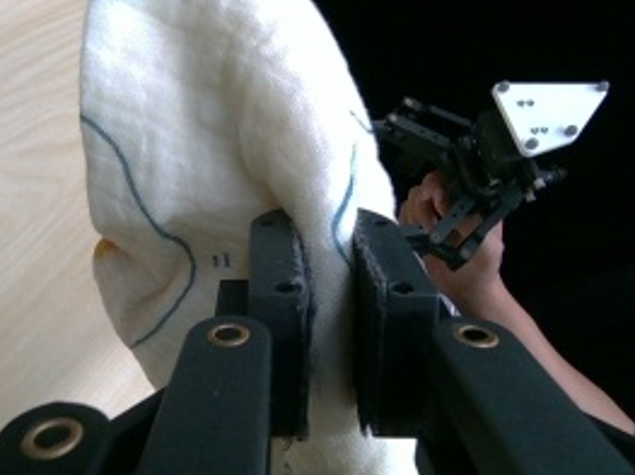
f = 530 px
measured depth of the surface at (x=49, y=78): 29.5 cm
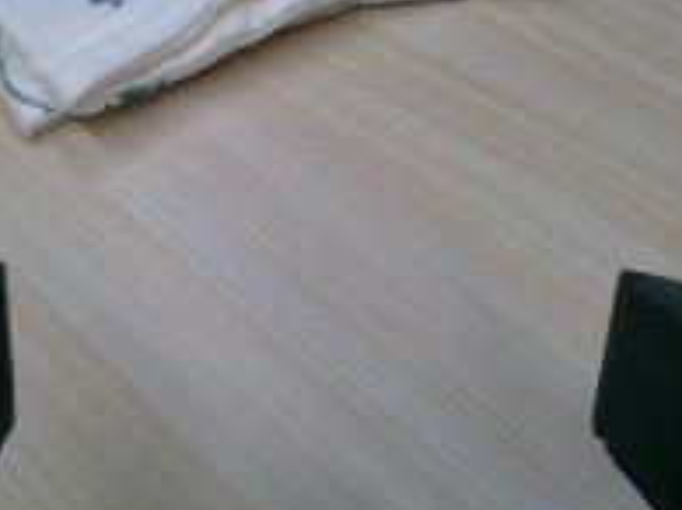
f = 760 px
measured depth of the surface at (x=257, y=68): 20.3 cm
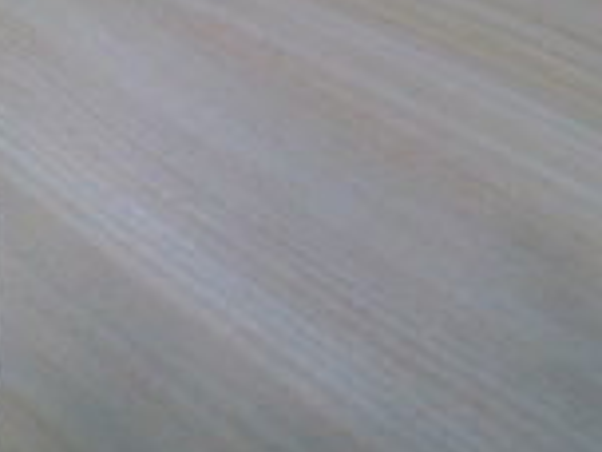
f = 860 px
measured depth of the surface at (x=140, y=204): 15.4 cm
